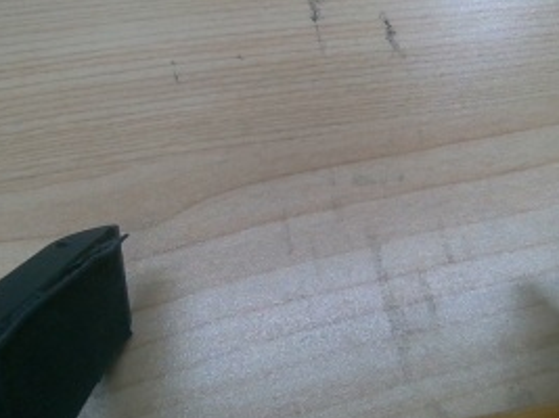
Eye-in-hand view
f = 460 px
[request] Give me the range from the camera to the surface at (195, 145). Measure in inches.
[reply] 4.8 inches from the camera.
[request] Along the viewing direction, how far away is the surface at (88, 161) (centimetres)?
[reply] It's roughly 12.1 centimetres from the lens.
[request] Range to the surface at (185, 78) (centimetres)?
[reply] Around 13.2 centimetres.
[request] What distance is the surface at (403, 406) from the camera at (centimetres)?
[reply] About 9.1 centimetres from the camera.
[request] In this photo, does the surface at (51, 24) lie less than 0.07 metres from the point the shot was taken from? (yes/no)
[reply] No.
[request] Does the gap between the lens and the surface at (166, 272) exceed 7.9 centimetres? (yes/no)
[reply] Yes.
